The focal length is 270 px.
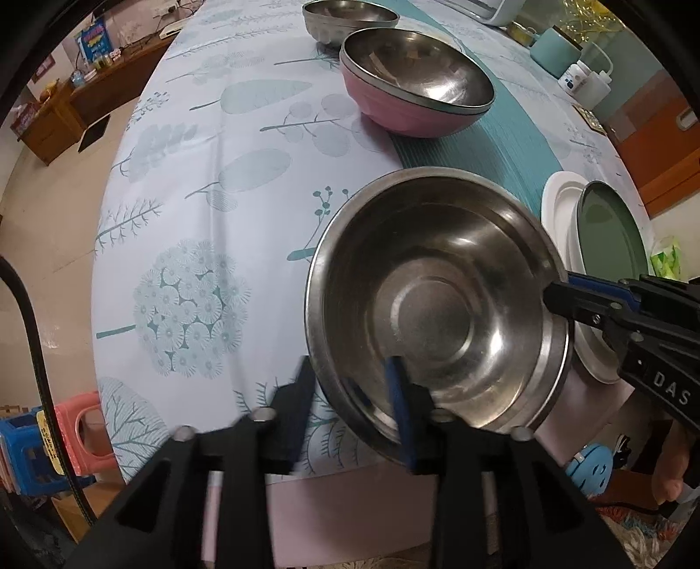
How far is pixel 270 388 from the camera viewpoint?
14.4cm

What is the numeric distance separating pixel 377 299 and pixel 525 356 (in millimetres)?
100

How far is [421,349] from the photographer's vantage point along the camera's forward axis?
0.156 m

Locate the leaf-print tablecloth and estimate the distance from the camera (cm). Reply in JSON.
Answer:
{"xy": [218, 197], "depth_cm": 16.3}

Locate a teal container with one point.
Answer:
(556, 50)

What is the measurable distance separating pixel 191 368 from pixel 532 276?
21.6 cm

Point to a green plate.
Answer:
(613, 236)

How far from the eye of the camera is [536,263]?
0.440 ft

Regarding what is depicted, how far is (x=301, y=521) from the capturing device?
4.98 inches

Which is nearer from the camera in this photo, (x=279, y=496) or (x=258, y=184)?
(x=279, y=496)

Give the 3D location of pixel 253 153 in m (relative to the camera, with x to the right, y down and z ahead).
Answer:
(-0.072, -0.108, 0.173)

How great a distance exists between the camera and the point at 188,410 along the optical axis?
134 mm

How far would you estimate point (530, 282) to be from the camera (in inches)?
5.51

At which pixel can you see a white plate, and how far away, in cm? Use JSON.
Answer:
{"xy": [558, 210], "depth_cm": 19.2}

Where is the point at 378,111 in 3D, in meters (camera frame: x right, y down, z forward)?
(0.020, -0.127, 0.152)

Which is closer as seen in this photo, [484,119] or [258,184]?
[258,184]

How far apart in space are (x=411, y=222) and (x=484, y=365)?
9.9cm

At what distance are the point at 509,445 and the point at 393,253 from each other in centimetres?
11.8

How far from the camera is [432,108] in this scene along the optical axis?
0.131 metres

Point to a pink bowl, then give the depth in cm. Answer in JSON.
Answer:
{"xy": [393, 114], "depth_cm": 14.7}

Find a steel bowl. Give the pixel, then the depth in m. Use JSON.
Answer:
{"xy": [432, 306], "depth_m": 0.162}

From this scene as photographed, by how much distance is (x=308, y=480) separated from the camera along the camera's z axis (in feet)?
0.440

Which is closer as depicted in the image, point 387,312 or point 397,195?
point 397,195
